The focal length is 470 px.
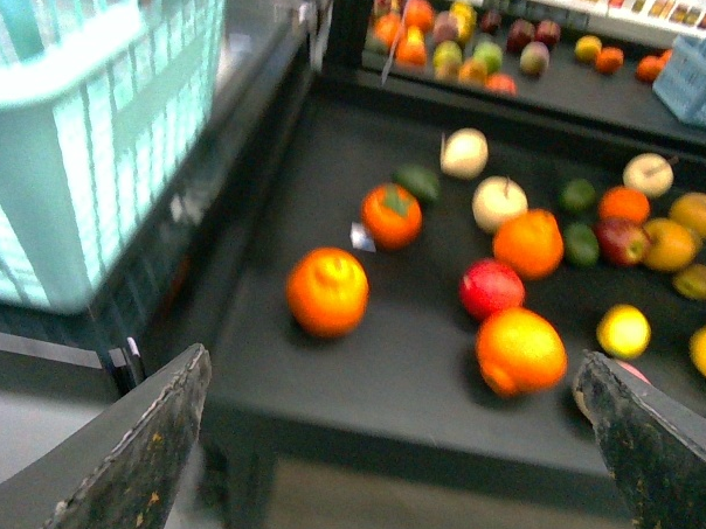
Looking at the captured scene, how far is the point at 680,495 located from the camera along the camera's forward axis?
0.074 m

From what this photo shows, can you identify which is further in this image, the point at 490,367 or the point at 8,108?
the point at 490,367

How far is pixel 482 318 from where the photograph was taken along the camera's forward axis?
0.599 metres

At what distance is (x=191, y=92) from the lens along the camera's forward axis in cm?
43.6

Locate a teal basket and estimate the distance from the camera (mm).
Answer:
[97,133], 281 mm

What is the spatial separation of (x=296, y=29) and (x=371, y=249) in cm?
42.2

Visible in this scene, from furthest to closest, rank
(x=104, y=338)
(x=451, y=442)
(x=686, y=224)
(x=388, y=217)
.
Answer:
(x=686, y=224), (x=388, y=217), (x=451, y=442), (x=104, y=338)

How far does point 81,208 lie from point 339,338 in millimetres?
326

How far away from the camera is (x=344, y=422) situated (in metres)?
0.472

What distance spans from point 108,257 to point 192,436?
0.310 meters

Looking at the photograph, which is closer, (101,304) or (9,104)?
(9,104)

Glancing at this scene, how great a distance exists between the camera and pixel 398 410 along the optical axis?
19.74 inches

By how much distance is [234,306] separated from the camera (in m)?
0.550

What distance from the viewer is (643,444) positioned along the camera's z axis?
0.267 feet

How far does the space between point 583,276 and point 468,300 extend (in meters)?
0.253

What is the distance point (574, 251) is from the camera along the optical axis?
0.725 metres

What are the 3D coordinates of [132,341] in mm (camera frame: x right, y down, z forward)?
(-170, 59, 357)

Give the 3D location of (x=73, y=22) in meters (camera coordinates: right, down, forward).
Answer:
(-0.281, -0.243, 0.464)
